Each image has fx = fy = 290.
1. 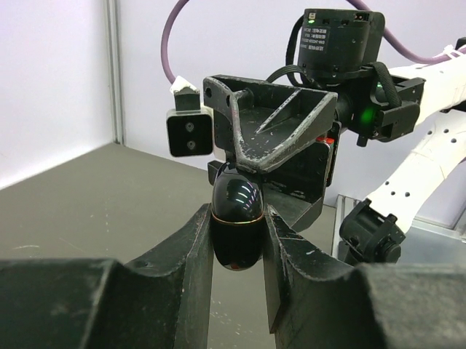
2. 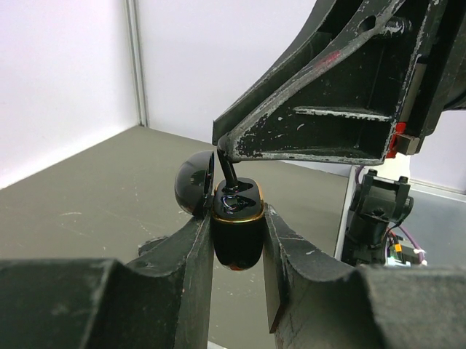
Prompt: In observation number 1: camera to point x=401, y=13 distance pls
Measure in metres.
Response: The depth is 0.584 m.

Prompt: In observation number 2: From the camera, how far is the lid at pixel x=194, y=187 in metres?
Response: It's about 0.114 m away.

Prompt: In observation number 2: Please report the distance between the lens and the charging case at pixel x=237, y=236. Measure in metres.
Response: Its depth is about 0.115 m.

